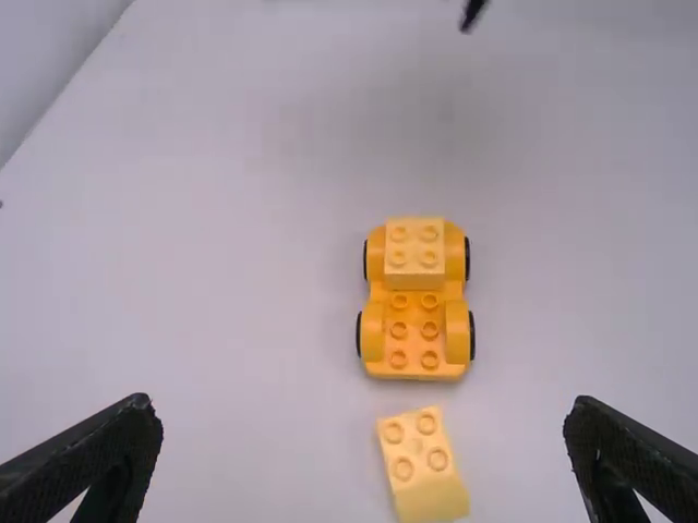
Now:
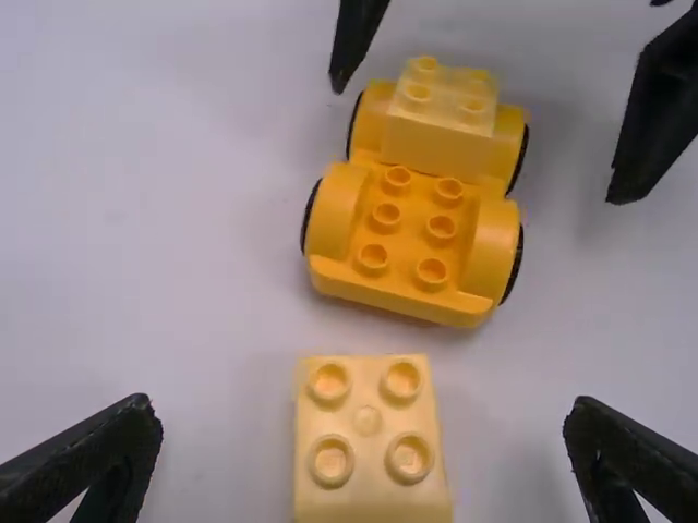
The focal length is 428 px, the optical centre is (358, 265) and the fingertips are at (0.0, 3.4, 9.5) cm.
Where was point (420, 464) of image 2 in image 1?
[443, 461]
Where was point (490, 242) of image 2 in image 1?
[455, 331]
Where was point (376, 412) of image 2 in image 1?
[418, 440]
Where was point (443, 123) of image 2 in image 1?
[416, 271]
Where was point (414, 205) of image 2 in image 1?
[412, 315]
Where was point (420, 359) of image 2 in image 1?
[434, 408]
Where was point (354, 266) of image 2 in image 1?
[389, 363]
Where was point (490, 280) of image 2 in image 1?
[460, 354]
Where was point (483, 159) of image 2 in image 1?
[444, 277]
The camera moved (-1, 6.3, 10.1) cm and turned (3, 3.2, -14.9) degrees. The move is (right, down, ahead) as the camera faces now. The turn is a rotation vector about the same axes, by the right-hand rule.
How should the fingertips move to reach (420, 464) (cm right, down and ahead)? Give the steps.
Match in image 1: (443, 461)
Lens distortion: small
With the camera's turn undone = (443, 461) rotated by (-3, -3.2, 14.9) degrees = (364, 500)
Disparity in x = 364 − 420 = -56 px
Pixels from centre = 364 − 358 = 6 px
Depth = (focal length × move right − pixels from centre × move ahead) ÷ disparity = (428 × (-1) − 6 × 10.1) ÷ (-56) = (-428 − 60.6) ÷ (-56) = -488.6 ÷ (-56) = 8.7 cm
Right of the camera = (x − centre x) × depth ÷ focal length = (420 − 358) × 8.7 ÷ 428 = 1.3 cm
Down from the camera = (y − centre y) × depth ÷ focal length = (464 − 265) × 8.7 ÷ 428 = 4.0 cm
Offset = (right, down, depth) − fingertips = (1.3, 4.0, 8.7) − (0.0, 3.4, 9.5) = (1.3, 0.6, -0.8) cm
Between the fingers? yes
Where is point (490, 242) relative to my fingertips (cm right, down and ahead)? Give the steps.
Match in image 1: (455, 331)
Lens distortion: small
With the camera's turn undone = (455, 331) rotated by (-3, -3.2, 14.9) degrees = (408, 373)
Disparity in y = 373 − 242 = 131 px
Pixels from centre = 373 − 265 = 108 px
Depth = (focal length × move down − pixels from centre × move ahead) ÷ disparity = (428 × 6.3 − 108 × 10.1) ÷ 131 = (2696.4 − 1090.8) ÷ 131 = 1605.6 ÷ 131 = 12.3 cm
Right of the camera = (x − centre x) × depth ÷ focal length = (490 − 358) × 12.3 ÷ 428 = 3.8 cm
Down from the camera = (y − centre y) × depth ÷ focal length = (242 − 265) × 12.3 ÷ 428 = -0.7 cm
Offset = (right, down, depth) − fingertips = (3.8, -0.7, 12.3) − (0.0, 3.4, 9.5) = (3.8, -4.1, 2.8) cm
Between the fingers? no
